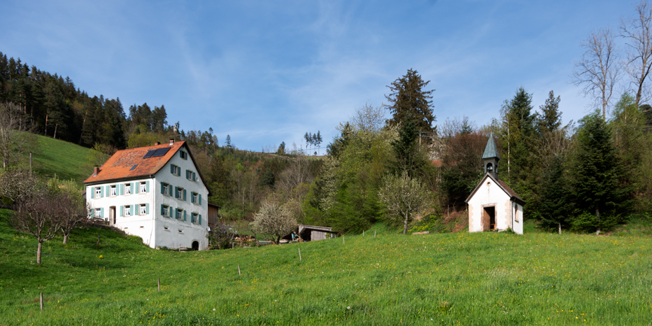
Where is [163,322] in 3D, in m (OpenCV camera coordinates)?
(-4.26, 4.17, 10.30)

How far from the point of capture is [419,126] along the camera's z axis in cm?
6325

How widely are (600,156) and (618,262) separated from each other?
77.4 ft

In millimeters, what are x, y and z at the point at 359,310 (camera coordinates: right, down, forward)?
(913, 4064, 10805)

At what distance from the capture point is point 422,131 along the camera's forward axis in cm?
6494

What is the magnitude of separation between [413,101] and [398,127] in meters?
7.40

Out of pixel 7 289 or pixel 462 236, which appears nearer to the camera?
pixel 7 289

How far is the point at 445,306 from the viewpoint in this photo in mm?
10695

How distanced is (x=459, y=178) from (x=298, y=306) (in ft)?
132

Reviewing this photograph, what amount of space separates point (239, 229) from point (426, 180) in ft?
101

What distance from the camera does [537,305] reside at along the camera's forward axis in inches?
415

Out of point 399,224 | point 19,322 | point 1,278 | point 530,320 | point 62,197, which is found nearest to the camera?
point 530,320

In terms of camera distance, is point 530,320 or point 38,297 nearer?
point 530,320

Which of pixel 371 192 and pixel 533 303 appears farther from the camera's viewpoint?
pixel 371 192

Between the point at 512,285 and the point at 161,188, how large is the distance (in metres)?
41.2

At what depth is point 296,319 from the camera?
10.3m

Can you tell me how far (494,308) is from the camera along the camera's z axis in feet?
33.9

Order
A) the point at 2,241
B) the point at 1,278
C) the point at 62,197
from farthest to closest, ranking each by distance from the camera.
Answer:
the point at 62,197
the point at 2,241
the point at 1,278

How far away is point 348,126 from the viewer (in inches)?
2648

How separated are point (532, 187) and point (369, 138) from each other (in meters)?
23.9

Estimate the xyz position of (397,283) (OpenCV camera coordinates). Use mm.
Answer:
(2795, 4750, 15484)

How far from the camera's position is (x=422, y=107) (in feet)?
219

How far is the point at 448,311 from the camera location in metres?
10.4
